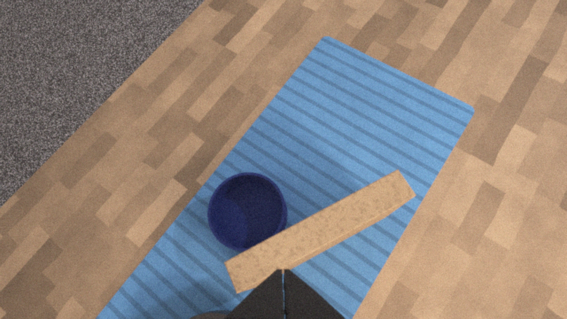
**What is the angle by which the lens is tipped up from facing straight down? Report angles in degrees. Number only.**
21

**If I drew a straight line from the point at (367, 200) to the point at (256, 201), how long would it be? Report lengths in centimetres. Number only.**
15

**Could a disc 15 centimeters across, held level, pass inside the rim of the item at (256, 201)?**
no

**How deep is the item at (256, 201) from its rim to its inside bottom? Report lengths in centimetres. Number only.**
3

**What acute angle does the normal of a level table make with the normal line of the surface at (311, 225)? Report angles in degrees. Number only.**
0

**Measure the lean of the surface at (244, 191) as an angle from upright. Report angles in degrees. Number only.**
90

